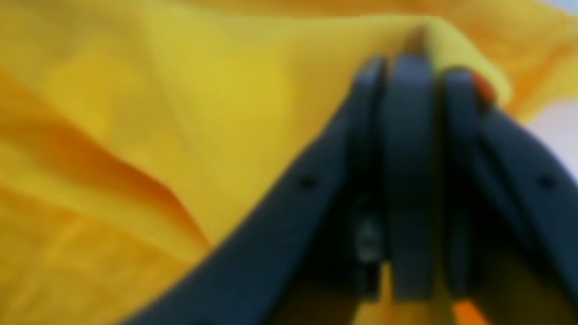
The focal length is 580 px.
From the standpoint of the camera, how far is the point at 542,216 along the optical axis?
0.071 m

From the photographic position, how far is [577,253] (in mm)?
64

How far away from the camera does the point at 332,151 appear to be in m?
0.090

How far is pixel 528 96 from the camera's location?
0.183 meters
